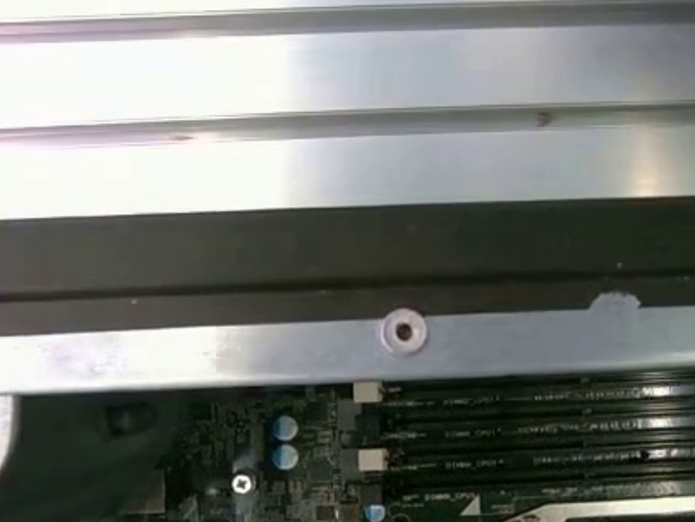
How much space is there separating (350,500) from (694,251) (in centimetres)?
16.6

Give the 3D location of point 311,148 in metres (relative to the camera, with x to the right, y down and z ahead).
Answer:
(-0.013, -0.041, 0.258)

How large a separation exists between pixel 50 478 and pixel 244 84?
0.180 metres

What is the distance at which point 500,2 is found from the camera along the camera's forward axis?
26.1cm

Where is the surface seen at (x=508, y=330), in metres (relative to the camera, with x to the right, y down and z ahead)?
(0.017, 0.007, 0.072)

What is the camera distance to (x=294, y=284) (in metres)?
0.073

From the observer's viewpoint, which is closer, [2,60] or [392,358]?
[392,358]

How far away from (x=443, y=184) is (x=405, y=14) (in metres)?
0.065

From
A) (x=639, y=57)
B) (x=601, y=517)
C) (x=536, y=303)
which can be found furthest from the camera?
(x=639, y=57)

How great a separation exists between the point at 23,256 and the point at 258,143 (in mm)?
189

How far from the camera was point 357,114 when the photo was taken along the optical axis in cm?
25.9

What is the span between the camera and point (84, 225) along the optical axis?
0.244 feet

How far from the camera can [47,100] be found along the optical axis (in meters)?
0.262

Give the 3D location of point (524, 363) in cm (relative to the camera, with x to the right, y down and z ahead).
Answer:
(1.9, 1.1, 7.1)

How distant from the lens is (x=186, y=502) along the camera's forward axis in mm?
215

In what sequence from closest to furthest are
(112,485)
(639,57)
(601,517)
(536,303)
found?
(536,303) < (112,485) < (601,517) < (639,57)

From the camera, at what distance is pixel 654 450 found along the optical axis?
0.684 ft

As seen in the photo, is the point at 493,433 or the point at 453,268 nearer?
the point at 453,268

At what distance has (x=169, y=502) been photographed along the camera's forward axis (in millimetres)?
200

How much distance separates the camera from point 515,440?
21.1 centimetres

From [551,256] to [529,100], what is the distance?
201 millimetres

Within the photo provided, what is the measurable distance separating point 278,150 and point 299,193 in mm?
18

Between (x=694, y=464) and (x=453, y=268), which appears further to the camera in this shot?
(x=694, y=464)
